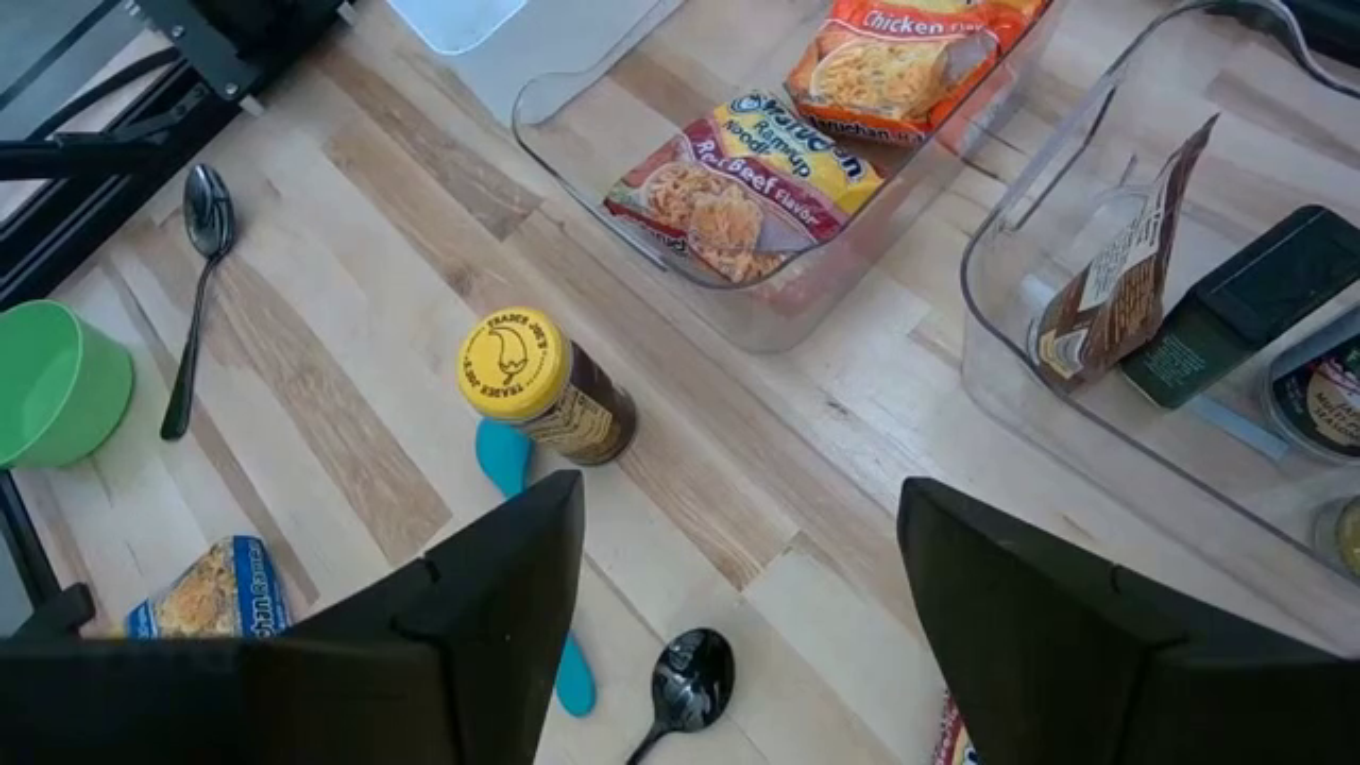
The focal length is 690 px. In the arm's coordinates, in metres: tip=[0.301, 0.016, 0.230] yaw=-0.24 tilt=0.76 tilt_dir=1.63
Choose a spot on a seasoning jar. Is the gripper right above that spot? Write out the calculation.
Seasoning jar: at (536, 383)
Going straight down, the gripper lands at: (843, 599)
Gap right in the image ~ -0.110 m
Gap up in the image ~ 0.080 m
Image right, in the arm's axes = (cos(yaw), sin(yaw)) = (cos(-0.24), sin(-0.24)) = (0.971, -0.238)
Image up, in the arm's axes = (-sin(yaw), cos(yaw)) = (0.238, 0.971)
Move = gap right * image right + gap up * image up = -0.110 * (0.971, -0.238) + 0.080 * (0.238, 0.971) = (-0.088, 0.104) m
Target = tip + move = (0.301, 0.016) + (-0.088, 0.104) = (0.213, 0.120) m
Length of the move = sqrt((-0.088)**2 + 0.104**2) = 0.136 m
Lined up (within 0.02 m)? 0.136 >= 0.02, so no
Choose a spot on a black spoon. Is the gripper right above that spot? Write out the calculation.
Black spoon: at (695, 666)
Going straight down, the gripper lands at: (843, 599)
Gap right in the image ~ -0.067 m
Gap up in the image ~ -0.030 m
Image right, in the arm's axes = (cos(yaw), sin(yaw)) = (cos(-0.24), sin(-0.24)) = (0.971, -0.238)
Image up, in the arm's axes = (-sin(yaw), cos(yaw)) = (0.238, 0.971)
Move = gap right * image right + gap up * image up = -0.067 * (0.971, -0.238) + (-0.030) * (0.238, 0.971) = (-0.072, -0.013) m
Target = tip + move = (0.301, 0.016) + (-0.072, -0.013) = (0.229, 0.003) m
Length of the move = sqrt((-0.072)**2 + (-0.013)**2) = 0.073 m
Lined up (within 0.02 m)? 0.073 >= 0.02, so no
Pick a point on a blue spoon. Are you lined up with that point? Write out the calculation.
Blue spoon: at (502, 468)
Going straight down, the gripper lands at: (843, 599)
Gap right in the image ~ -0.177 m
Gap up in the image ~ 0.071 m
Image right, in the arm's axes = (cos(yaw), sin(yaw)) = (cos(-0.24), sin(-0.24)) = (0.971, -0.238)
Image up, in the arm's axes = (-sin(yaw), cos(yaw)) = (0.238, 0.971)
Move = gap right * image right + gap up * image up = -0.177 * (0.971, -0.238) + 0.071 * (0.238, 0.971) = (-0.155, 0.111) m
Target = tip + move = (0.301, 0.016) + (-0.155, 0.111) = (0.146, 0.127) m
Length of the move = sqrt((-0.155)**2 + 0.111**2) = 0.191 m
Lined up (within 0.02 m)? 0.191 >= 0.02, so no
